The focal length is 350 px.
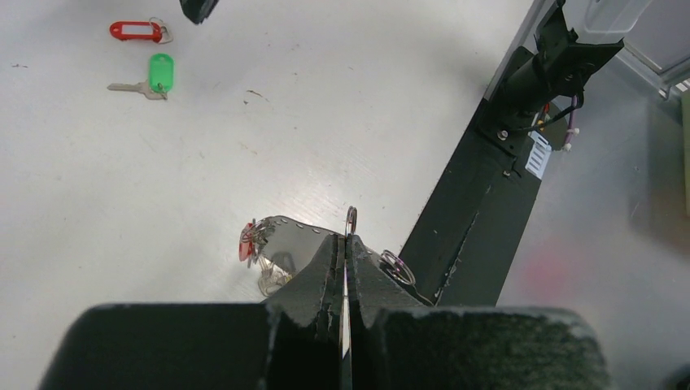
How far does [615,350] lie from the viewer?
43.2 centimetres

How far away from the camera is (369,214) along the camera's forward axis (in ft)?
1.26

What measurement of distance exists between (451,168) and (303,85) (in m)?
0.20

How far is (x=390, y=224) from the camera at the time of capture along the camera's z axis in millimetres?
387

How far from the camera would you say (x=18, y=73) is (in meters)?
0.33

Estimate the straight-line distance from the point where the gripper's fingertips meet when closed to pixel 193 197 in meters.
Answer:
0.24

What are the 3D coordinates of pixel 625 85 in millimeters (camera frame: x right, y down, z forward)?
(483, -199, 612)

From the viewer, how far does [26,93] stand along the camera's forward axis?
321mm

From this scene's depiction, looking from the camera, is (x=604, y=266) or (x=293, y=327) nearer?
(x=293, y=327)

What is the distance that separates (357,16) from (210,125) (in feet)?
0.83

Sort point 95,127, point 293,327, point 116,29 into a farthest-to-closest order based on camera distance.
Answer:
point 116,29
point 95,127
point 293,327

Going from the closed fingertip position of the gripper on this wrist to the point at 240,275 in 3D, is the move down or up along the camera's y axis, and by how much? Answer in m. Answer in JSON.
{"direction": "down", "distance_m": 0.052}

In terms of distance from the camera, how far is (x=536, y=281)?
0.42 m

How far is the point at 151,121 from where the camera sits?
0.35 meters

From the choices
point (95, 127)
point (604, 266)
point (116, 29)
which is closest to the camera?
point (95, 127)

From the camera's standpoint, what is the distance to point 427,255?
38.7cm

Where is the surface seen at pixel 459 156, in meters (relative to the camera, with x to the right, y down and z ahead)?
(0.138, -0.054, 0.446)

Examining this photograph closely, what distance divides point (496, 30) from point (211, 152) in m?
0.47

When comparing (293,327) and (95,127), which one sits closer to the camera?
(293,327)

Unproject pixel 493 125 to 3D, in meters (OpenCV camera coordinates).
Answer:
(0.193, -0.099, 0.474)

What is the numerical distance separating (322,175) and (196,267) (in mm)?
155

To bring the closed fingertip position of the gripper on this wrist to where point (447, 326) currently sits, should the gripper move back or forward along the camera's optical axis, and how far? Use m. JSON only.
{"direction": "back", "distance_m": 0.117}

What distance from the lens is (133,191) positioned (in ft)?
1.05

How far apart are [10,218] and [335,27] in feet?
1.28

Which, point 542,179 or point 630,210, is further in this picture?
point 630,210

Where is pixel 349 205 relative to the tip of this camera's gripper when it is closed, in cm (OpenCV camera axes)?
(0.1, -1.1, 23.1)

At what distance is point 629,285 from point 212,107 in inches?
22.61
